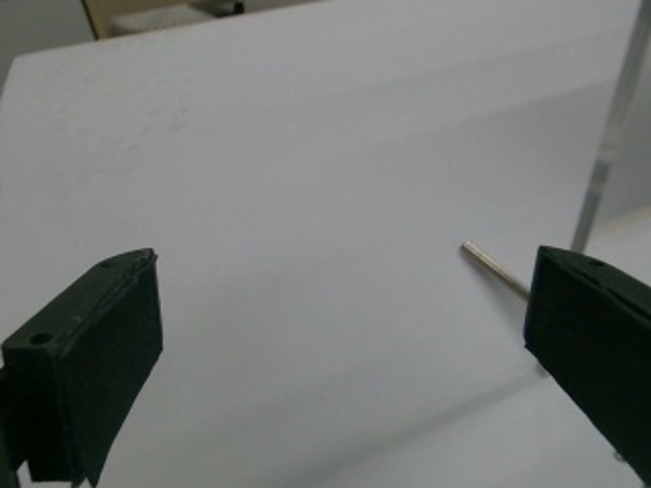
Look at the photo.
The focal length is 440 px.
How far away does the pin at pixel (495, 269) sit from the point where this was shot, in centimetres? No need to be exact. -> roughly 21 cm
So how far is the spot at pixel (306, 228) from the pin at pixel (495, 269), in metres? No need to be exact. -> roughly 0.09 m
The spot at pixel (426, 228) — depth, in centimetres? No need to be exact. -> roughly 24 cm
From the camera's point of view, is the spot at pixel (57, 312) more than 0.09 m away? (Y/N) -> N
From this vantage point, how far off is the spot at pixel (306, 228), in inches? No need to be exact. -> roughly 9 in
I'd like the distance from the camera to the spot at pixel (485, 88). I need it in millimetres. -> roughly 342 mm
